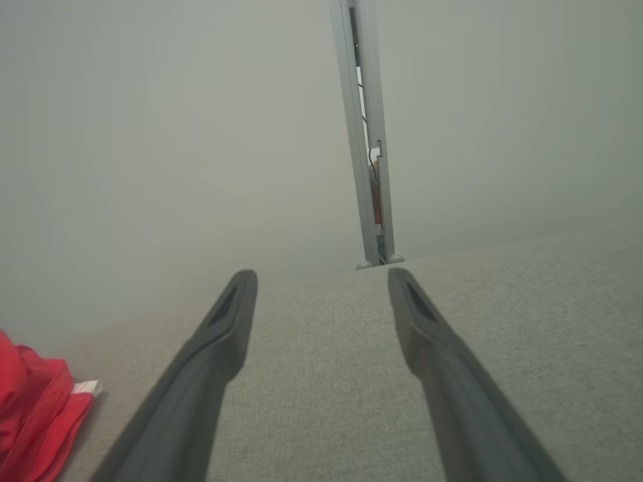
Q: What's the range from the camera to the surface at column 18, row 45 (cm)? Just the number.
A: 55.2
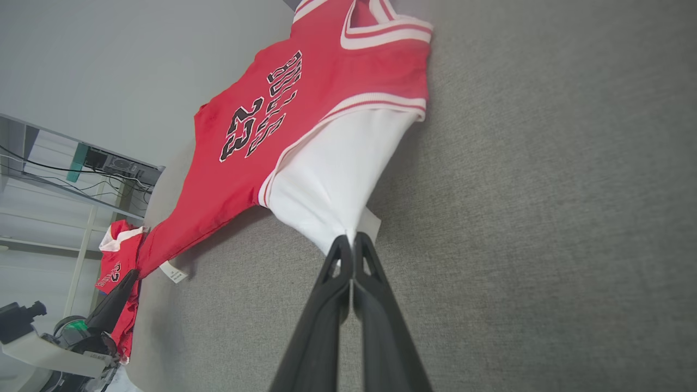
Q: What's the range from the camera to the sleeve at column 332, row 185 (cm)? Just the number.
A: 14.1
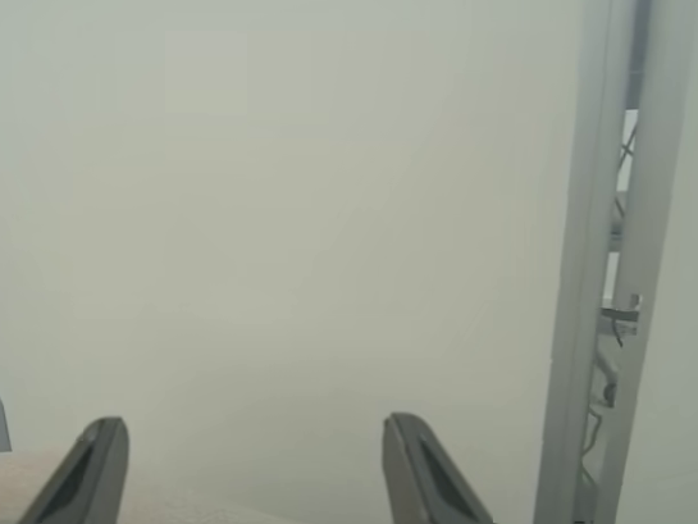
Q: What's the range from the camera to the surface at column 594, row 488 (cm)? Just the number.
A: 59.8
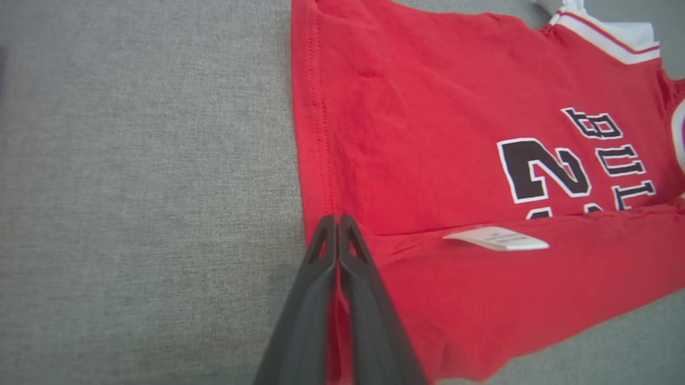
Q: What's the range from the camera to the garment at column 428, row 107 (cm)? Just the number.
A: 17.2
